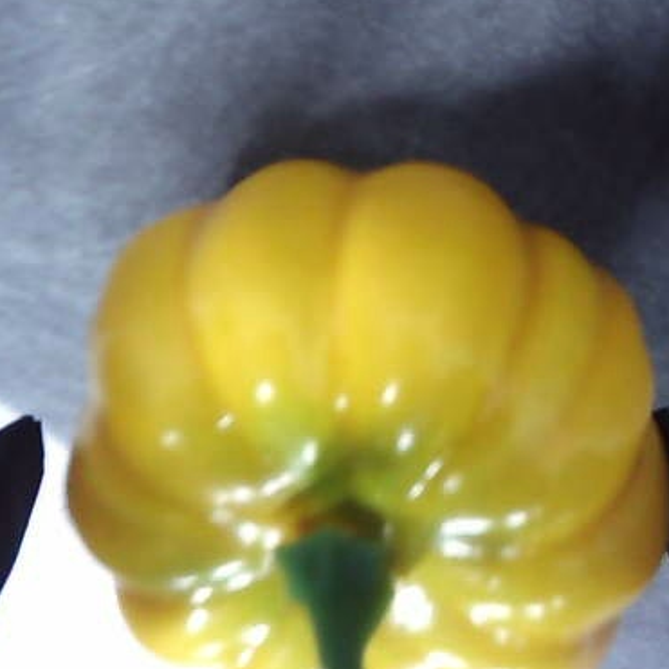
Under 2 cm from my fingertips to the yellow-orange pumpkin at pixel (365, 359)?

No.

